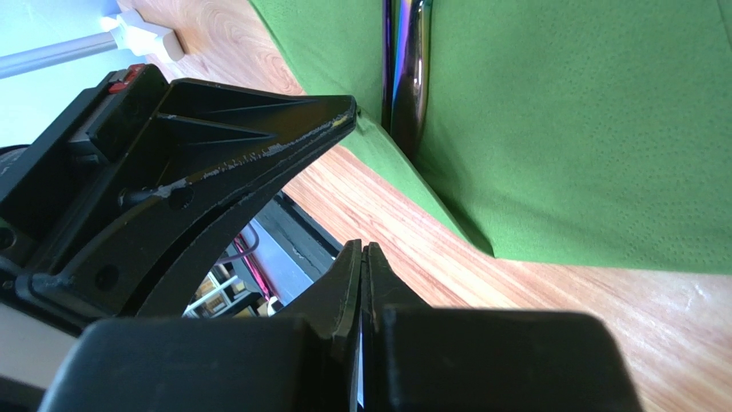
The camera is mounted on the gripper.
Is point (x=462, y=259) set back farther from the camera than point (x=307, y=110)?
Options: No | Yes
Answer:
Yes
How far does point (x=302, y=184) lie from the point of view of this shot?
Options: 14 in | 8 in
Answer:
14 in
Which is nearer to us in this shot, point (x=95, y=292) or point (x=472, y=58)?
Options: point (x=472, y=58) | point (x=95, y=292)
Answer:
point (x=95, y=292)
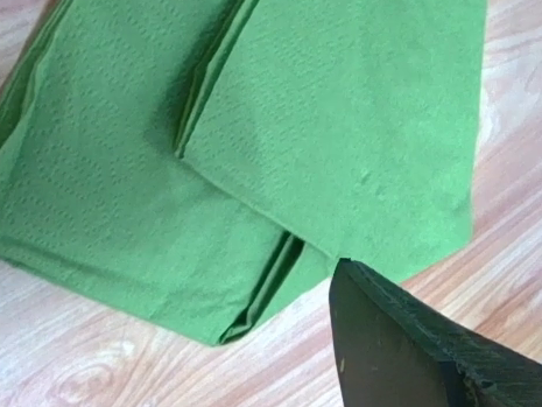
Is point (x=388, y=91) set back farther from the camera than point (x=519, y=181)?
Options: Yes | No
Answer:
No
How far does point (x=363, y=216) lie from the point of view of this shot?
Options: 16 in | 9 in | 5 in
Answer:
9 in
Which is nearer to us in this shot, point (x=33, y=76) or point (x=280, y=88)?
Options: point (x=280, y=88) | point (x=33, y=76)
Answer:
point (x=33, y=76)
